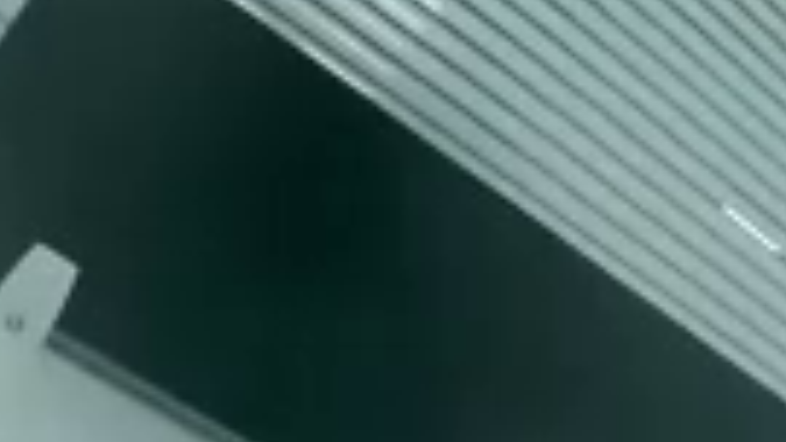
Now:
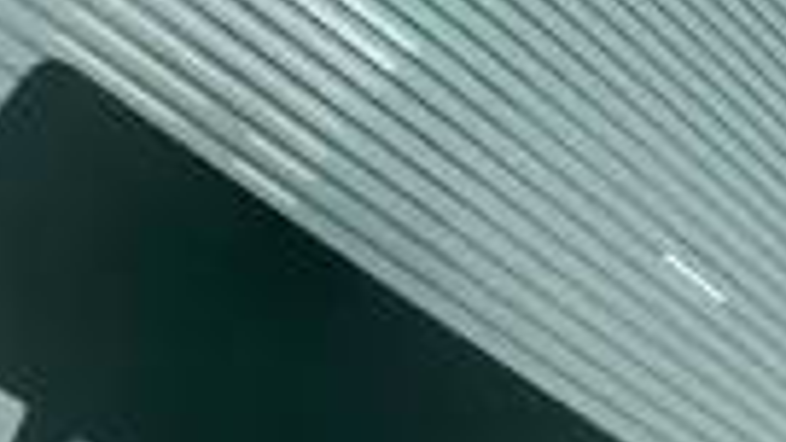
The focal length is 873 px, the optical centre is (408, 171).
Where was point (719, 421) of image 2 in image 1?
[771, 327]
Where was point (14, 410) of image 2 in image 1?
[65, 271]
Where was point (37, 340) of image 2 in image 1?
[88, 204]
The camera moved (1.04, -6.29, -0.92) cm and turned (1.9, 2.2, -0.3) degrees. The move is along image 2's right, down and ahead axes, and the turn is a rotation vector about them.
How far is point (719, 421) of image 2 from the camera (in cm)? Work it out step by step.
In image 1: (771, 327)
Lens distortion: too large to triangulate
Estimated depth ≈ 76.7 cm
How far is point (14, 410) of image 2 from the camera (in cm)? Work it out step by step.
In image 1: (65, 271)
Lens distortion: too large to triangulate
Estimated depth ≈ 51.4 cm
